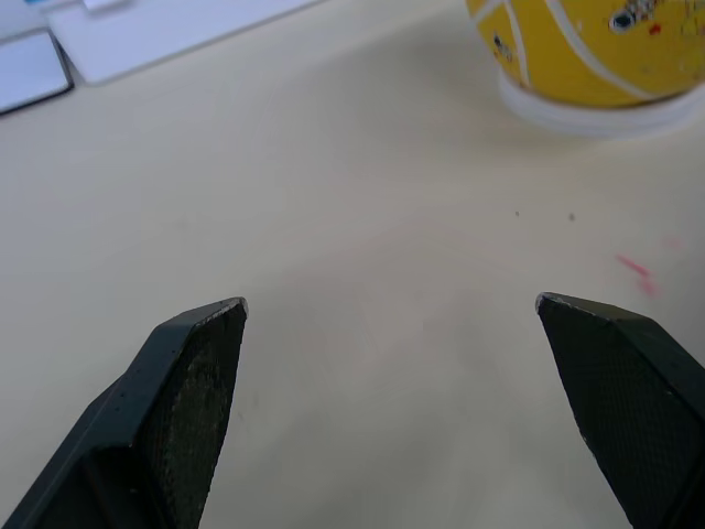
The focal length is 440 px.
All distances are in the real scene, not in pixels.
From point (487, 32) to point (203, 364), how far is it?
0.225 metres

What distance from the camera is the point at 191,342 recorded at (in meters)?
0.070

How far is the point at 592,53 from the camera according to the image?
0.193 meters

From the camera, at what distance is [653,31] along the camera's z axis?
0.587ft

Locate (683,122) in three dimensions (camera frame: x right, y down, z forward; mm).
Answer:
(175, -76, 222)

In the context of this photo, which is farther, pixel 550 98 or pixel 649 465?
pixel 550 98

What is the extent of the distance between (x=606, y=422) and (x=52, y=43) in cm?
54.3

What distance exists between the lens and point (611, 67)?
7.74 inches

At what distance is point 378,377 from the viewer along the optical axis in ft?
0.441

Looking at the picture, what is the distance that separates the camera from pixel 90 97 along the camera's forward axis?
346mm

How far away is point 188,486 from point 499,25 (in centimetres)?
23.3

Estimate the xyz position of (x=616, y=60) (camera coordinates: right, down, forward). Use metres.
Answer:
(0.121, -0.095, 0.193)

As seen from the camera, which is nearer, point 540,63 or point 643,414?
point 643,414

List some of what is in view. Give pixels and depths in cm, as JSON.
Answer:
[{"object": "ball", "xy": [595, 50], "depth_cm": 19.1}]

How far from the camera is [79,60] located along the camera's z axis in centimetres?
34.8

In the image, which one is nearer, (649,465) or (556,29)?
(649,465)

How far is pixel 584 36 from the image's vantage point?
18.8cm

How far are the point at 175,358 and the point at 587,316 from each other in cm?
7.4
